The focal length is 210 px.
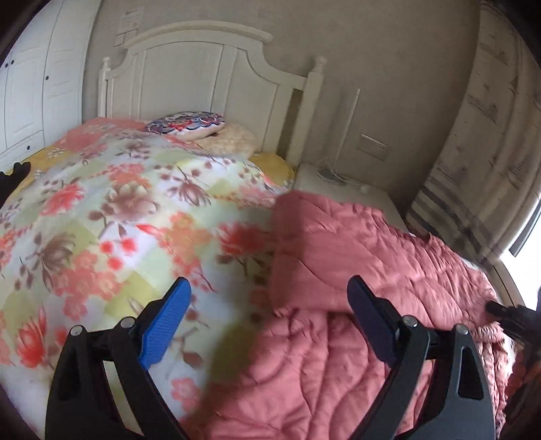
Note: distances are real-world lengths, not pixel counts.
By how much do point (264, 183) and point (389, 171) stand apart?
0.94m

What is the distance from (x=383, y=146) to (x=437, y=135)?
14.92 inches

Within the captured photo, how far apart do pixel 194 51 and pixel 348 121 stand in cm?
96.5

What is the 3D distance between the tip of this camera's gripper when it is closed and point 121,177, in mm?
299

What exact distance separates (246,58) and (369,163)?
2.922 feet

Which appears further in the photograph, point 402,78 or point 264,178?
point 402,78

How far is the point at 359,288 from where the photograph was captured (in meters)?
0.10

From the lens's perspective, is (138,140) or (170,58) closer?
(138,140)

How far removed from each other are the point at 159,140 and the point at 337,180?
0.87m

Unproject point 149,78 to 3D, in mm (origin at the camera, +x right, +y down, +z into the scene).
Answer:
(-791, -951, 961)

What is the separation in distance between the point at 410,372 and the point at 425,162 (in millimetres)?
1324

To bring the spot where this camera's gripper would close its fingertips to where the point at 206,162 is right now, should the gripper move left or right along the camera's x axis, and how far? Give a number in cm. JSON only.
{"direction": "left", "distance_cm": 12.0}

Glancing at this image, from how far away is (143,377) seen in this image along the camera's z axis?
0.133 ft

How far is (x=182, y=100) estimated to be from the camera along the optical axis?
1034 mm

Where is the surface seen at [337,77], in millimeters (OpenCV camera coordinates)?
(349, -742, 844)

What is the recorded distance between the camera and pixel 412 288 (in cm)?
21.0

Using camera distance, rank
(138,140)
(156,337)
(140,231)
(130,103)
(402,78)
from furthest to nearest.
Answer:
1. (130,103)
2. (402,78)
3. (138,140)
4. (140,231)
5. (156,337)

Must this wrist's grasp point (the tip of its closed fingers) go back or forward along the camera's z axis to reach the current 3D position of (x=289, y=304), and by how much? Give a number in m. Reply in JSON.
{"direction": "forward", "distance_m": 0.040}

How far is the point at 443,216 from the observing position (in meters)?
0.70

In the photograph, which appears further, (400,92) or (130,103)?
(130,103)

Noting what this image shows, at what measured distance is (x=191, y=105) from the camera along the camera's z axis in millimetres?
1045

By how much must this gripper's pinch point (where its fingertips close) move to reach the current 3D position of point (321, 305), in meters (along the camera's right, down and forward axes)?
(0.047, 0.040, 0.041)

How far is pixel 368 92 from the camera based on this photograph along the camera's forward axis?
2.782 ft

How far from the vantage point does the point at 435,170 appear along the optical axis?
0.73m

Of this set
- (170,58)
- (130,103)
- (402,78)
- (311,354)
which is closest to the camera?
(311,354)

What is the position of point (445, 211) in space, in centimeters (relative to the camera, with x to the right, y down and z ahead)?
(79.7, -4.9, 69.9)

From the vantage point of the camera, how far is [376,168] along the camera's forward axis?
1.06 meters
